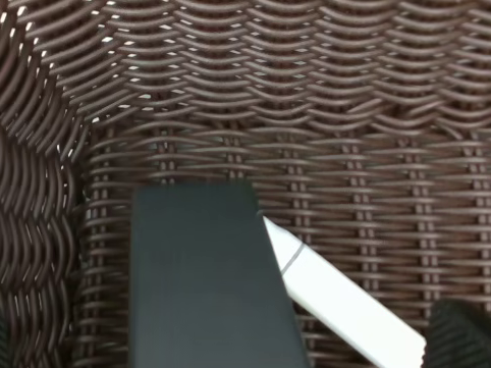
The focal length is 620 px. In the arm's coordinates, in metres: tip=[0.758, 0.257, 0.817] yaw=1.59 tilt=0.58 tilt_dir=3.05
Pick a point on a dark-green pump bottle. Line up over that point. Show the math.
Dark-green pump bottle: pixel (209, 292)
Going straight down, the gripper lands at: (215, 324)
Gap right in the picture ≈ -0.001 m
Gap up in the picture ≈ 0.006 m
Picture right, in the arm's axes = (cos(yaw), sin(yaw)) = (cos(1.59), sin(1.59)) = (-0.019, 1.000)
Picture up, in the arm's axes = (-sin(yaw), cos(yaw)) = (-1.000, -0.019)
Move = gap right × picture right + gap up × picture up = -0.001 × (-0.019, 1.000) + 0.006 × (-1.000, -0.019) = (-0.006, -0.001) m
Goal = tip + move = (0.758, 0.257) + (-0.006, -0.001) = (0.752, 0.256) m
Distance to move = √((-0.006)² + (-0.001)²) = 0.006 m
Already lined up (within 0.02 m)? 0.006 < 0.02, so yes
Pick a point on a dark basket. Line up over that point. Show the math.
Dark basket: pixel (276, 47)
Going straight down, the gripper lands at: (215, 324)
Gap right in the picture ≈ 0.024 m
Gap up in the picture ≈ 0.078 m
Picture right, in the arm's axes = (cos(yaw), sin(yaw)) = (cos(1.59), sin(1.59)) = (-0.019, 1.000)
Picture up, in the arm's axes = (-sin(yaw), cos(yaw)) = (-1.000, -0.019)
Move = gap right × picture right + gap up × picture up = 0.024 × (-0.019, 1.000) + 0.078 × (-1.000, -0.019) = (-0.078, 0.023) m
Goal = tip + move = (0.758, 0.257) + (-0.078, 0.023) = (0.680, 0.280) m
Distance to move = √((-0.078)² + 0.023²) = 0.081 m
Already lined up (within 0.02 m)? 0.081 ≥ 0.02, so no
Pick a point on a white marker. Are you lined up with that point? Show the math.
White marker: pixel (347, 307)
Going straight down, the gripper lands at: (215, 324)
Gap right in the picture ≈ 0.047 m
Gap up in the picture ≈ 0.000 m
Picture right, in the arm's axes = (cos(yaw), sin(yaw)) = (cos(1.59), sin(1.59)) = (-0.019, 1.000)
Picture up, in the arm's axes = (-sin(yaw), cos(yaw)) = (-1.000, -0.019)
Move = gap right × picture right + gap up × picture up = 0.047 × (-0.019, 1.000) + 0.000 × (-1.000, -0.019) = (-0.001, 0.047) m
Goal = tip + move = (0.758, 0.257) + (-0.001, 0.047) = (0.757, 0.304) m
Distance to move = √((-0.001)² + 0.047²) = 0.047 m
Lined up (within 0.02 m)? 0.047 ≥ 0.02, so no
